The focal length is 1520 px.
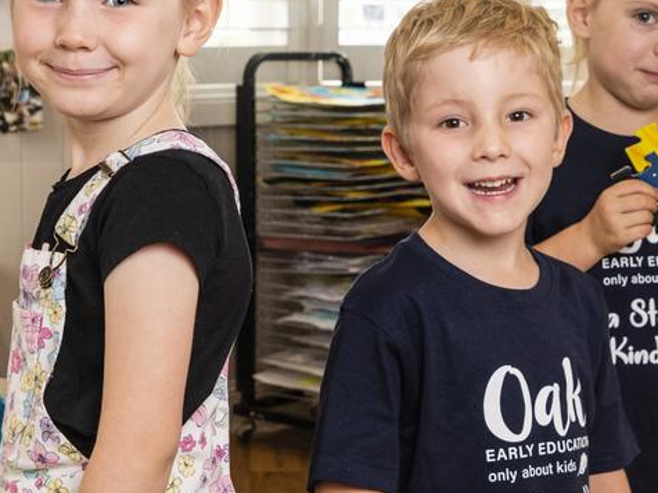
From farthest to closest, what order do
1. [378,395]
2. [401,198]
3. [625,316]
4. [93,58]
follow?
[401,198] > [625,316] > [378,395] > [93,58]

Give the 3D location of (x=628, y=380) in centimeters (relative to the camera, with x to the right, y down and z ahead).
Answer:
(32, 15, 169)

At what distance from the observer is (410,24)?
1333 mm

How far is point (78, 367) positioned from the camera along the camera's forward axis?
3.45 ft

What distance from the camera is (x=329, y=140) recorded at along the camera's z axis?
4.14 meters

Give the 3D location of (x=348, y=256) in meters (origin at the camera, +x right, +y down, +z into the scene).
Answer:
(0.05, 0.03, 4.22)

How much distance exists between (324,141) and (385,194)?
22cm

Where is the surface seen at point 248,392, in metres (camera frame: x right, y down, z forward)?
(-0.24, 0.44, 4.56)

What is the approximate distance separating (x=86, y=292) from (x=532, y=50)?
47 cm

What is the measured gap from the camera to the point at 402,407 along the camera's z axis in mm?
1297

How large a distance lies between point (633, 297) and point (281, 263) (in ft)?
8.84

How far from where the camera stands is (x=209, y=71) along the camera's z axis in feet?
15.1

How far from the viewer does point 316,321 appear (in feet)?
13.8

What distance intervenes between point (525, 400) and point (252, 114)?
3.18m

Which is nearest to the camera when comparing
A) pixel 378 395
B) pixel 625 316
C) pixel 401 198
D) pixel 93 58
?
pixel 93 58

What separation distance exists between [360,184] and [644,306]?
2.48m

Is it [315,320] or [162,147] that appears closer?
[162,147]

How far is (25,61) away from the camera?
1060 millimetres

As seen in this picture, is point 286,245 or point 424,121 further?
point 286,245

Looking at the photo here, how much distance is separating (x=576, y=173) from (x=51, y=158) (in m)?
2.62

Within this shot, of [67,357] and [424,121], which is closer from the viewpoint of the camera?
[67,357]

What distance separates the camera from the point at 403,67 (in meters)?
1.32

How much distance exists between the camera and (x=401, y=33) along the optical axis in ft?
4.37
